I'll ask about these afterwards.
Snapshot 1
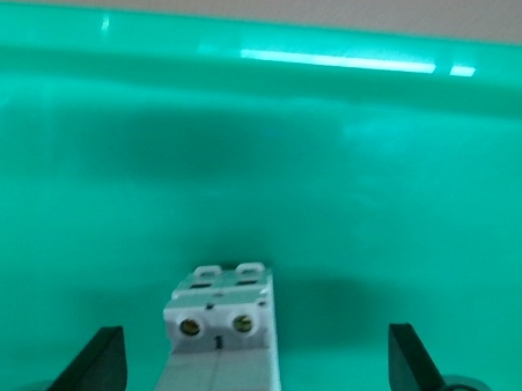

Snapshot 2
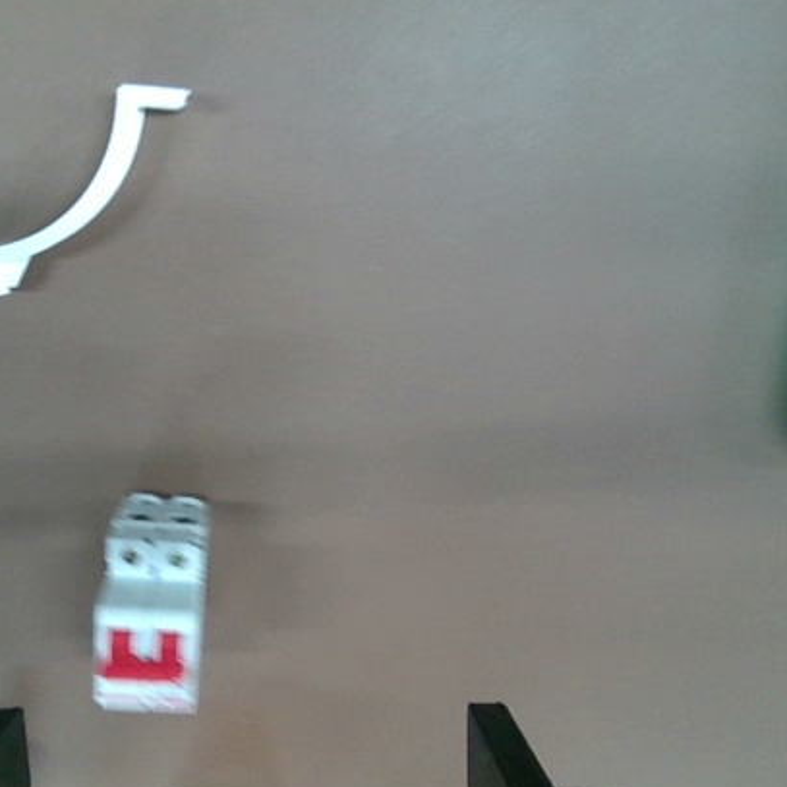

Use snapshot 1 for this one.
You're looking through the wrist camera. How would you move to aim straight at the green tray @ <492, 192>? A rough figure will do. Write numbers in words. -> right ten centimetres / up five centimetres
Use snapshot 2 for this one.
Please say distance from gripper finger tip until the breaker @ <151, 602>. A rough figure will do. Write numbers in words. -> twelve centimetres
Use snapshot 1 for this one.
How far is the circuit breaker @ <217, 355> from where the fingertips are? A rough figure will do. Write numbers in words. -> two centimetres
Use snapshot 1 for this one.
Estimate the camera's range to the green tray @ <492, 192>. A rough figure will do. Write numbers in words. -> nineteen centimetres
